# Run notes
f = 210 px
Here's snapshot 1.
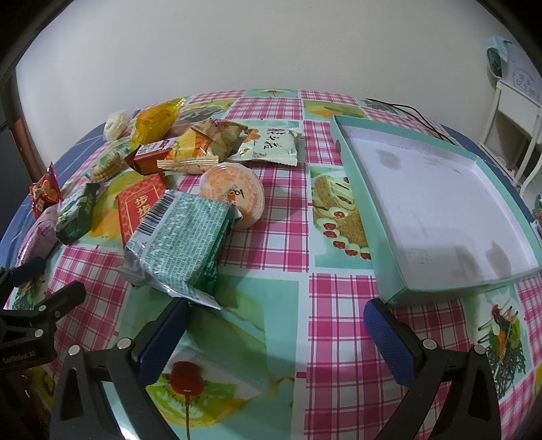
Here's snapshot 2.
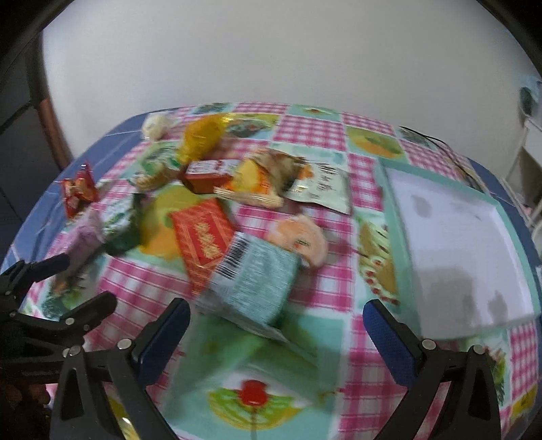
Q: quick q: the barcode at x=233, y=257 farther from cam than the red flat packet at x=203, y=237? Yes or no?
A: no
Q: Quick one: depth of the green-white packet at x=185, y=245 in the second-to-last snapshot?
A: Roughly 10.5 cm.
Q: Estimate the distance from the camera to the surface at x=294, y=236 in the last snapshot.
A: Maybe 15.7 cm.
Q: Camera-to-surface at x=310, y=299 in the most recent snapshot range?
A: Roughly 15.7 cm from the viewpoint.
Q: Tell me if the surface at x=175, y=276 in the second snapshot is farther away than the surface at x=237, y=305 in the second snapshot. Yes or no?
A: yes
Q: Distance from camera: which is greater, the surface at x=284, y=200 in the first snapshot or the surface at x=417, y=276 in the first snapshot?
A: The farther one is the surface at x=284, y=200 in the first snapshot.
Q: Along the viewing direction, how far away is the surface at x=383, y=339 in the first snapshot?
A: Looks like 8.0 cm.
